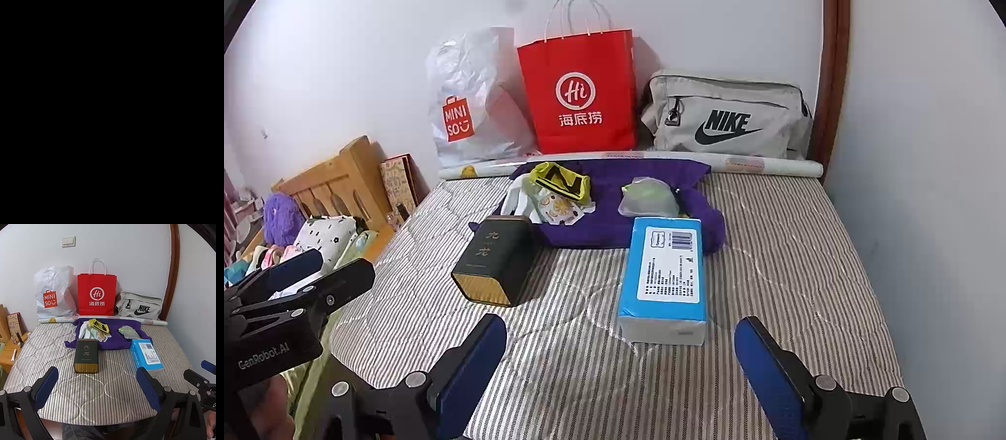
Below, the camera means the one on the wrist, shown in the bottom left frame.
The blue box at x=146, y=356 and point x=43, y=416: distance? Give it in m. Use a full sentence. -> The segment joining the blue box at x=146, y=356 and point x=43, y=416 has a length of 0.410 m.
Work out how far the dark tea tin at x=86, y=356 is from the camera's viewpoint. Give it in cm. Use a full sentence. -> The z-distance from the camera to the dark tea tin at x=86, y=356 is 32.0 cm.
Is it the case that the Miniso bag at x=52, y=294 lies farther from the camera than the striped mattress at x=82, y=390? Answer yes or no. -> yes
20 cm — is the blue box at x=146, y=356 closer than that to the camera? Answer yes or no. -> no
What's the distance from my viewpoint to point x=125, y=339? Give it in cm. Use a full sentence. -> In camera coordinates, point x=125, y=339 has a depth of 49.2 cm.
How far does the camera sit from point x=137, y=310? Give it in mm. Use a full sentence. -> In this image, the depth of point x=137, y=310 is roughly 644 mm.
